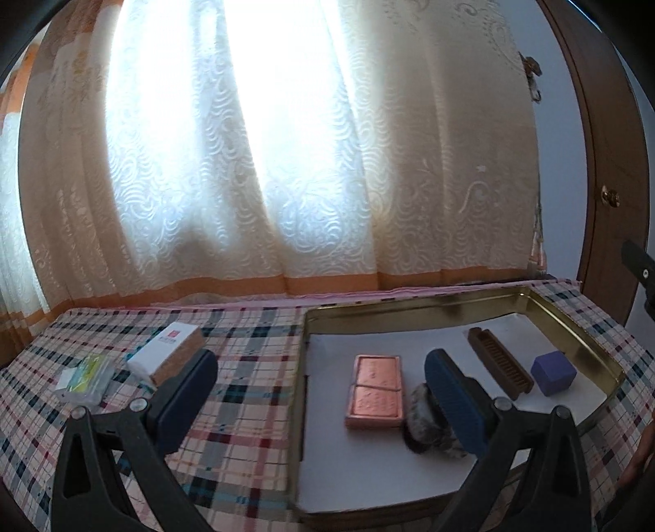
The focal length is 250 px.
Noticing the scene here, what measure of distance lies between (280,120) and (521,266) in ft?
1.580

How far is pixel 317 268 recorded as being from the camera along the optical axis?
0.374 m

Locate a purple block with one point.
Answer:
[552,373]

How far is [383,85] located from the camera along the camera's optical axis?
0.856 feet

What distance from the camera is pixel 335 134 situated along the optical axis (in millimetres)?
279

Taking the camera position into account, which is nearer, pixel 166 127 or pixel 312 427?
pixel 312 427

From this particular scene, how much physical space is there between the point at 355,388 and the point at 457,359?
115 millimetres

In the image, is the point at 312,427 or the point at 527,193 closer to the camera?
the point at 312,427

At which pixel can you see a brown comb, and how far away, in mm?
(499, 368), 175 mm

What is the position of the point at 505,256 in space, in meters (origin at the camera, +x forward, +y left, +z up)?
(0.357, -0.332, 0.042)

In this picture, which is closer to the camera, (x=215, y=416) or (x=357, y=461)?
(x=357, y=461)

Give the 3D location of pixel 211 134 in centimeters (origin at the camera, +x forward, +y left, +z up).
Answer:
(27.5, 14.7, 19.7)

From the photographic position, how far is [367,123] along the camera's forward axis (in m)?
0.300

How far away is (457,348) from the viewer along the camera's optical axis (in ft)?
0.763

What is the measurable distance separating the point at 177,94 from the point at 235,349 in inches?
15.20

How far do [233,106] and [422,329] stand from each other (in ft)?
1.216

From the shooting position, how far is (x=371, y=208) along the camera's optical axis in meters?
0.337

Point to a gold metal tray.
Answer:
(590, 339)

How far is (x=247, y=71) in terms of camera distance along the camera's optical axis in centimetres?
24.4

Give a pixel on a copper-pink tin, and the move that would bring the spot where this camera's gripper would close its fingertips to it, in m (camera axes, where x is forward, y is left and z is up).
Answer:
(375, 390), offset (0.050, -0.043, -0.052)

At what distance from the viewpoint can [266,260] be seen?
1.211ft
